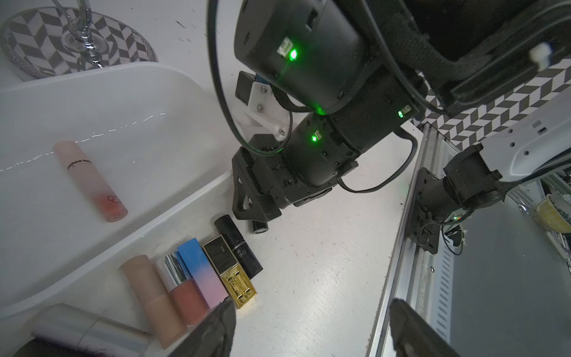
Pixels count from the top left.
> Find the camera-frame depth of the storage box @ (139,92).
0.251 m.
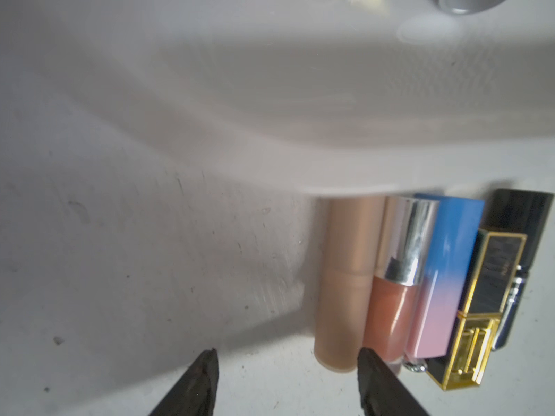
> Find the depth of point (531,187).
0.128 m.
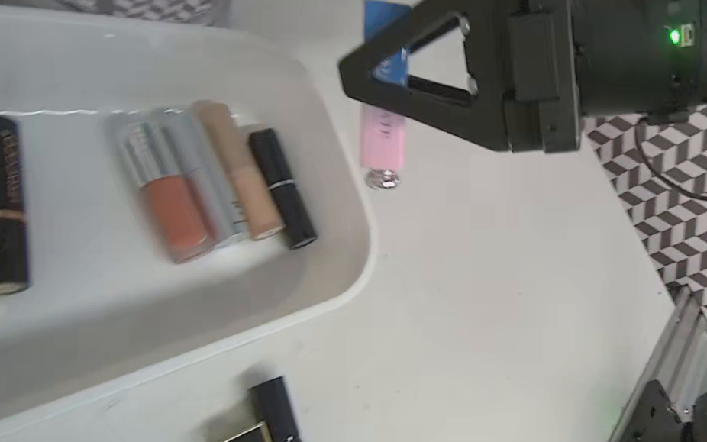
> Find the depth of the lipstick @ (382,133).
0.269 m.
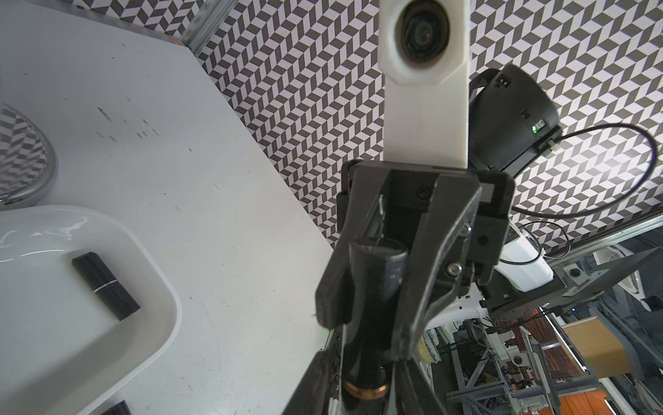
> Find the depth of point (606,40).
0.483 m.
